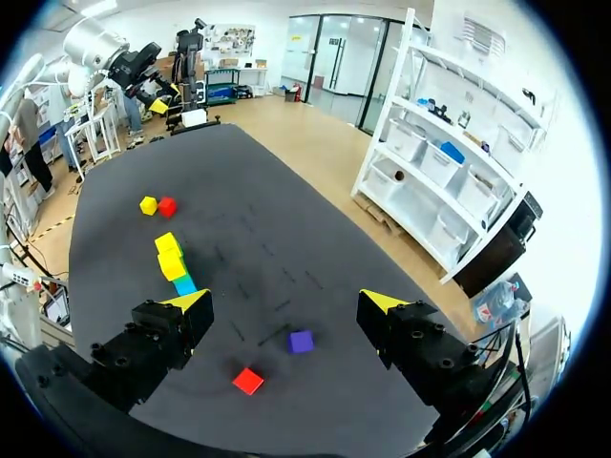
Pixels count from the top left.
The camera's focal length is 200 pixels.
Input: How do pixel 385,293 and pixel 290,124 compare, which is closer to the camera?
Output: Pixel 385,293
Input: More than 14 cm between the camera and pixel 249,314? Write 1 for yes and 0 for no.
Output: 1
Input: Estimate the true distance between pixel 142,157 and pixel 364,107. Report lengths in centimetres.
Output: 322.1 cm
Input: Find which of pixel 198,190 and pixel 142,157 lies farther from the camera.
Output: Pixel 142,157
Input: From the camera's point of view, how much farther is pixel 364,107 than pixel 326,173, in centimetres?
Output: 81.1 cm
